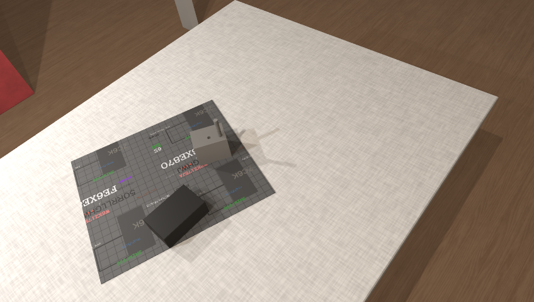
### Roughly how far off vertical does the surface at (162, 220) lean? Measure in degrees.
90°

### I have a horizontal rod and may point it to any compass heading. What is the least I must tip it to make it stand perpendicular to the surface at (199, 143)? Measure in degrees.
89°

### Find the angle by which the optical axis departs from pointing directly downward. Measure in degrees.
39°

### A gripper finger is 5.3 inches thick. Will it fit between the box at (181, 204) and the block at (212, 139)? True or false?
false

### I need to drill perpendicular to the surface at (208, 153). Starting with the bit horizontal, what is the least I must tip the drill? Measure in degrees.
0°

